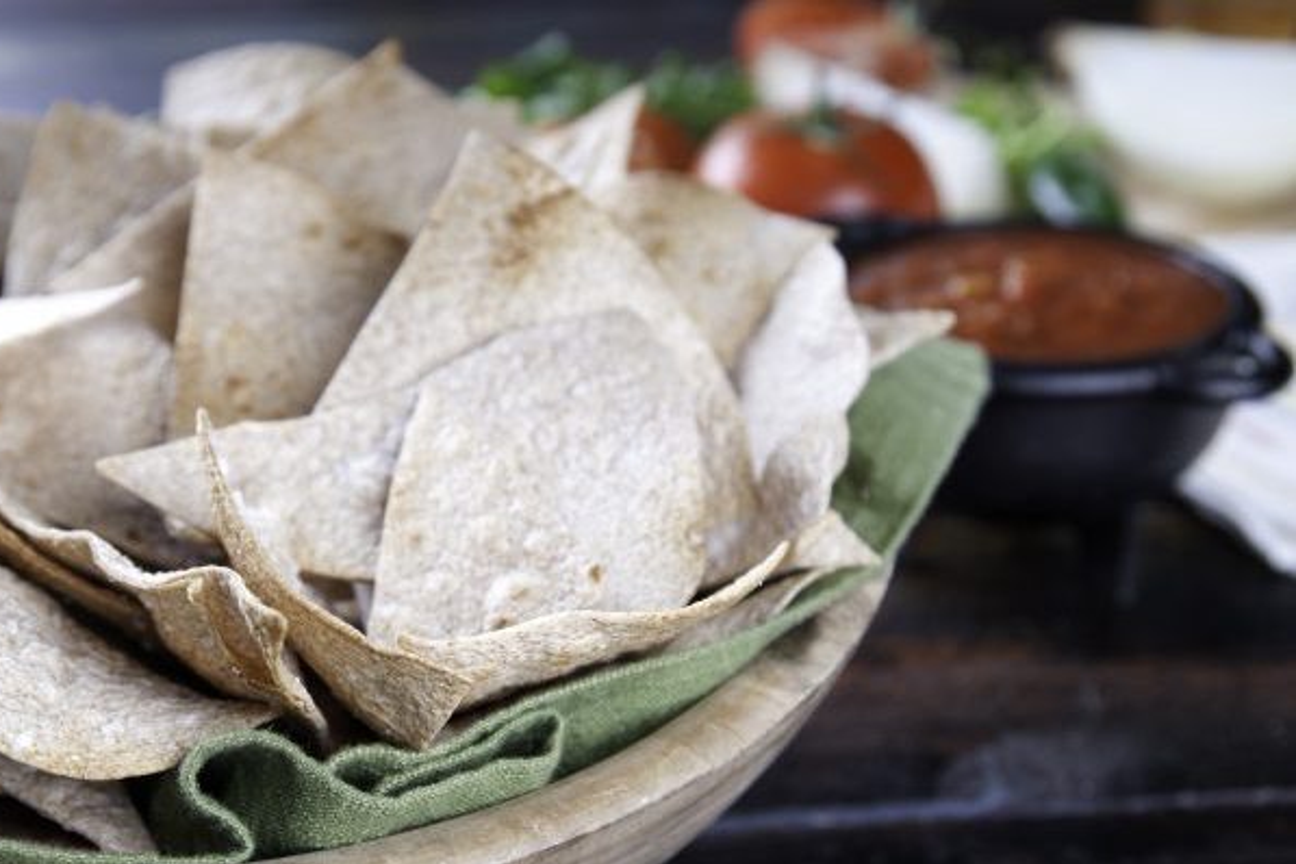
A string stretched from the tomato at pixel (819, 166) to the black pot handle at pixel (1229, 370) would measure 27.0 centimeters.
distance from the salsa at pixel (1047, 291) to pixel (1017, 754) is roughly 13.2 centimeters
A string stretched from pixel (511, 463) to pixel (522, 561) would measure 2.1 centimeters.
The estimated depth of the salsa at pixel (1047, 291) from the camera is 70.4 centimeters.
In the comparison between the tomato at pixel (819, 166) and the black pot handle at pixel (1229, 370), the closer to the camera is the black pot handle.
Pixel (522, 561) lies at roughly 53.6 centimeters from the camera.
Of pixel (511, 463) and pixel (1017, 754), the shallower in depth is pixel (511, 463).
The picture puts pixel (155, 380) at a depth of 57.9 centimeters.
